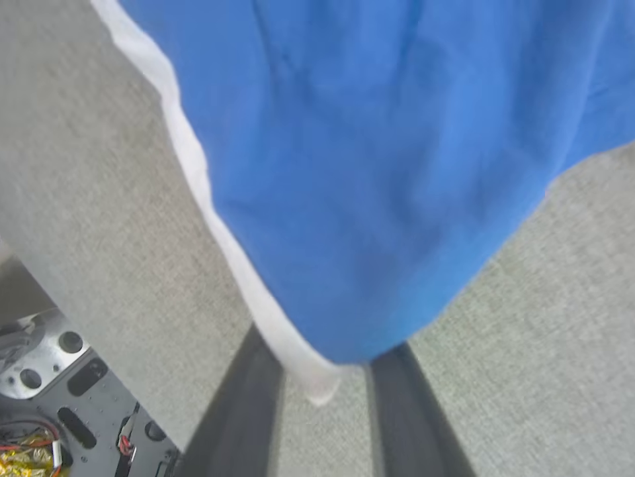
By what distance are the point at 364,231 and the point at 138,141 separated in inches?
3.30

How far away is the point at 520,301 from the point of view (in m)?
0.11

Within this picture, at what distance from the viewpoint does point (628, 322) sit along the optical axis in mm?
111

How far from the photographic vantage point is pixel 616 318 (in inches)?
4.37

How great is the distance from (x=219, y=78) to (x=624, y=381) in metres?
0.17

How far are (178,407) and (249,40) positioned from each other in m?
0.13

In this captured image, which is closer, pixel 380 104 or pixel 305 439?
pixel 380 104

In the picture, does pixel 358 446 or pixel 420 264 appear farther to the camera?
pixel 358 446

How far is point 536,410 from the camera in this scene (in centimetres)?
11.5

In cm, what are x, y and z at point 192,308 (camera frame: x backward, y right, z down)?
(-11.9, -4.6, 2.5)

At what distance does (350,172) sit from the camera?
9.7 centimetres

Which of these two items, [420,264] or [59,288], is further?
[59,288]

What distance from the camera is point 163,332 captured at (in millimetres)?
121

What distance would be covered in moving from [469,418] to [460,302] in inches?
1.67

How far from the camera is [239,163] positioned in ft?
0.31

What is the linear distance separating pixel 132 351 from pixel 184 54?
0.350ft

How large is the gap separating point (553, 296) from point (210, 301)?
11.9 centimetres

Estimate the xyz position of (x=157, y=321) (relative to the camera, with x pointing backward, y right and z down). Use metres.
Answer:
(-0.121, -0.060, 0.031)

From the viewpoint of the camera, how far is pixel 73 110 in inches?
4.43

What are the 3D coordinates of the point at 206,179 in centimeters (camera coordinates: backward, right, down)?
(-9.9, -3.4, -1.8)

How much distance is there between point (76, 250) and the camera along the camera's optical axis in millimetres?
121
